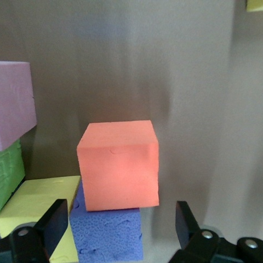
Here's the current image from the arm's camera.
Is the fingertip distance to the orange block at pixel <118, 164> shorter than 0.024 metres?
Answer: no
